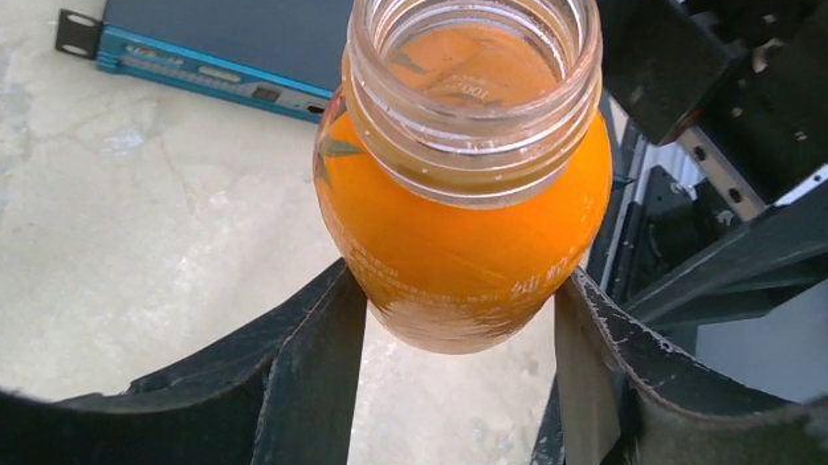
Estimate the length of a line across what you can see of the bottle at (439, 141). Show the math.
Physical span ≈ 5.2 cm
Opposite edges: (315, 152), (605, 127)
Apparent span = √((605 − 315)² + (152 − 127)²) = 291 px
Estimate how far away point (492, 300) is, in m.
0.10
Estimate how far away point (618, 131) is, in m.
0.68
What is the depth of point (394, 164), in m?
0.08
